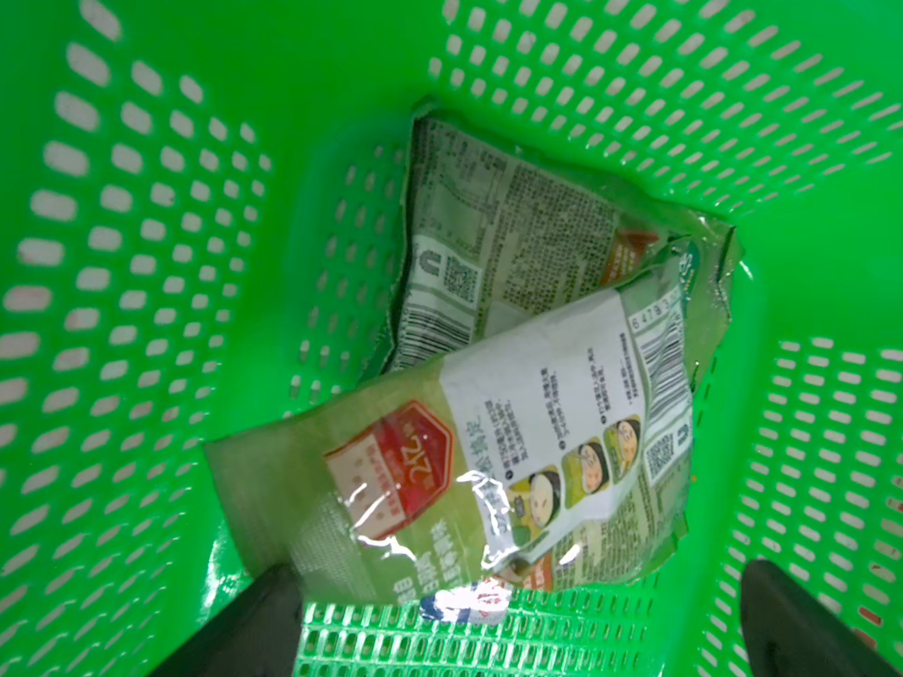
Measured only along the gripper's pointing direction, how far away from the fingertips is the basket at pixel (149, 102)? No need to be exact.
4 centimetres.
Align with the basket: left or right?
Left.
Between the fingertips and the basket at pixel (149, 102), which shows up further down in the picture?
The fingertips.
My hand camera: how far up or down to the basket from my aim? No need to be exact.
Up: 8 centimetres.
